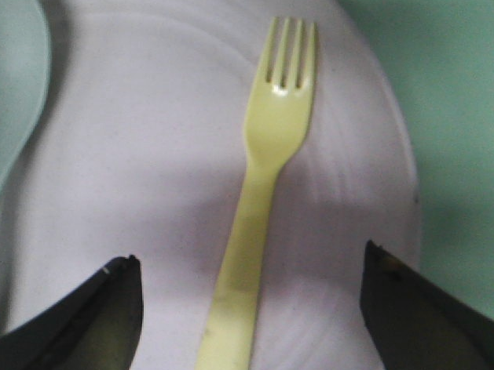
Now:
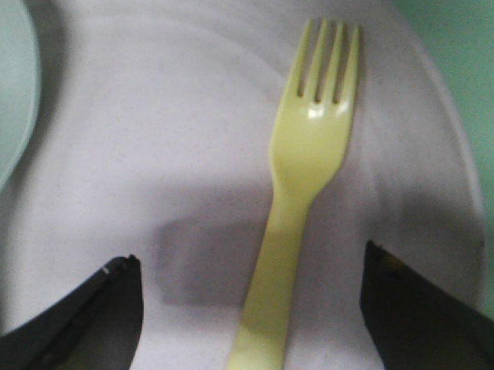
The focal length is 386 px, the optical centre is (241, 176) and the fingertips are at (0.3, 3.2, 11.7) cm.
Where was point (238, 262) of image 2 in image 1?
[216, 227]
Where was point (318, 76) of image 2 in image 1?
[283, 65]
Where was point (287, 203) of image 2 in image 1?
[258, 174]
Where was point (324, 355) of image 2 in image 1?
[293, 306]
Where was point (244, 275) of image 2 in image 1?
[222, 237]
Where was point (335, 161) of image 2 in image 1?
[298, 137]
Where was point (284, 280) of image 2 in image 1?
[256, 239]
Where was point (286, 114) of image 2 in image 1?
[257, 97]
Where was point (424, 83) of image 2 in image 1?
[369, 70]
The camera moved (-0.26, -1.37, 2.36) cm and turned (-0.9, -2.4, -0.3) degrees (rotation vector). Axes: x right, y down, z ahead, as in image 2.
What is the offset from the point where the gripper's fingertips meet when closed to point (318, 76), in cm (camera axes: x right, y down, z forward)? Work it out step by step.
In image 1: (283, 65)
Lens distortion: small
Without the rotation = (283, 65) rotated by (0.9, 2.4, 0.3) degrees = (300, 58)
Disparity in x = 300 - 318 = -18 px
Pixels from centre = 300 - 241 = 59 px
Depth = (focal length * move right - pixels from centre * move ahead) / disparity = (386 * (-0.26) - 59 * 2.36) / (-18) = (-100.36 - 139.24) / (-18) = -239.6 / (-18) = 13.3 cm
Right of the camera = (x - centre x) * depth / focal length = (318 - 241) * 13.3 / 386 = 2.7 cm
Down from the camera = (y - centre y) * depth / focal length = (76 - 176) * 13.3 / 386 = -3.4 cm
Offset = (right, down, depth) - fingertips = (2.7, -3.4, 13.3) - (0.3, 3.2, 11.7) = (2.4, -6.6, 1.6) cm
Would closing now pinch that exact spot? no
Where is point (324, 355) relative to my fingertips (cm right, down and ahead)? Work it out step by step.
In image 1: (293, 306)
Lens distortion: small
Without the rotation = (293, 306) rotated by (0.9, 2.4, 0.3) degrees = (309, 300)
Disparity in y = 300 - 355 = -55 px
Pixels from centre = 300 - 176 = 124 px
Depth = (focal length * move down - pixels from centre * move ahead) / disparity = (386 * (-1.37) - 124 * 2.36) / (-55) = (-528.82 - 292.64) / (-55) = -821.46 / (-55) = 14.9 cm
Right of the camera = (x - centre x) * depth / focal length = (324 - 241) * 14.9 / 386 = 3.2 cm
Down from the camera = (y - centre y) * depth / focal length = (355 - 176) * 14.9 / 386 = 6.9 cm
Offset = (right, down, depth) - fingertips = (3.2, 6.9, 14.9) - (0.3, 3.2, 11.7) = (2.9, 3.7, 3.2) cm
Would closing now pinch that exact spot? no
